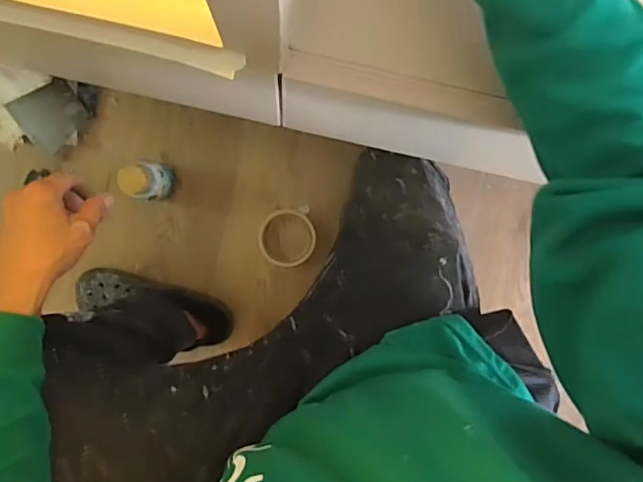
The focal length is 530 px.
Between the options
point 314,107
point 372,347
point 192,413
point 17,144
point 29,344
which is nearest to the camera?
point 29,344

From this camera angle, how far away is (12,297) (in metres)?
0.421

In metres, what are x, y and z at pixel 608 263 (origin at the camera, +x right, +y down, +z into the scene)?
(0.152, 0.012, 0.296)

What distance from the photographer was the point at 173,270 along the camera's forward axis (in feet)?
2.912

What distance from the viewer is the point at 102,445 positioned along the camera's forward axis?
18.99 inches

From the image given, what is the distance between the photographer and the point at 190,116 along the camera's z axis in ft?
2.814

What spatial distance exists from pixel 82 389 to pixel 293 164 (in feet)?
1.657

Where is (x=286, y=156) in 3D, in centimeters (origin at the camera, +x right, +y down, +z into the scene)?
(-6.1, -14.0, 88.2)

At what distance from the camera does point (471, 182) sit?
89.6cm

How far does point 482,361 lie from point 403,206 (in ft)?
0.710

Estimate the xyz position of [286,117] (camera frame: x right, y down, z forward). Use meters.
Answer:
(-0.046, -0.158, 0.682)

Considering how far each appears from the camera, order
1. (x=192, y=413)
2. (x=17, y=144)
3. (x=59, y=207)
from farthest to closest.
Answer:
(x=17, y=144), (x=192, y=413), (x=59, y=207)

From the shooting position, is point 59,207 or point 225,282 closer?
point 59,207

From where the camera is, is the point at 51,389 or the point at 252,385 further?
the point at 252,385

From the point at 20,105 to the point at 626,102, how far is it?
834 millimetres

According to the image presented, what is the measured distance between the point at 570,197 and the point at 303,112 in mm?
416

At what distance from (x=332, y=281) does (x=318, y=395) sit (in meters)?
0.152

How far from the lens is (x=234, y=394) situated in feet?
1.843

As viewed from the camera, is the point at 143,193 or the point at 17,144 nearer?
the point at 143,193

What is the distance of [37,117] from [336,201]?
486 mm

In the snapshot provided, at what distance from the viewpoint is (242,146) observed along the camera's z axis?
881mm

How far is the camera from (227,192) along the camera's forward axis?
0.893m

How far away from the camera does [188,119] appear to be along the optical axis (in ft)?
2.813
